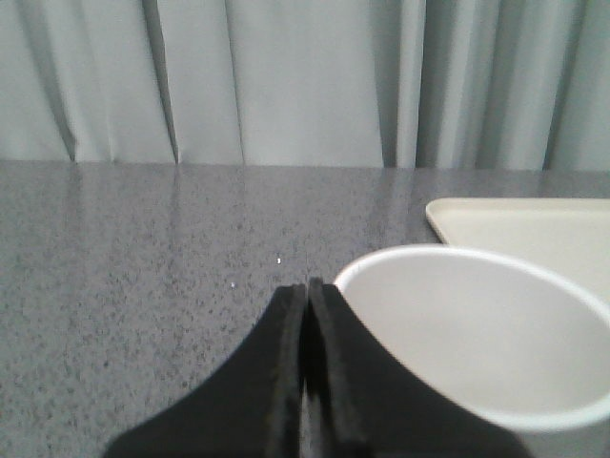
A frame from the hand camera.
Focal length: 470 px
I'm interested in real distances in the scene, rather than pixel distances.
Distance (the spot at <87, 170>, the spot at <42, 64>): 14 centimetres.
the spot at <87, 170> z-depth: 59 centimetres.
the spot at <505, 192> depth from viewpoint: 54 centimetres.
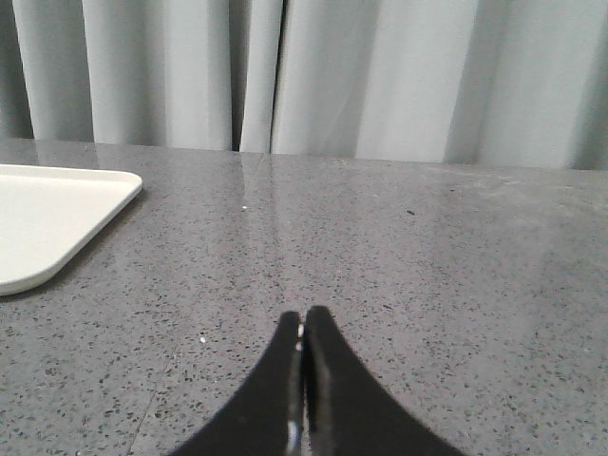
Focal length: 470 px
Distance (the spot at <85, 118>, the spot at <530, 122>): 60 centimetres.
the spot at <22, 277> z-depth: 29 centimetres.
the spot at <326, 258> depth from viewpoint: 36 centimetres.
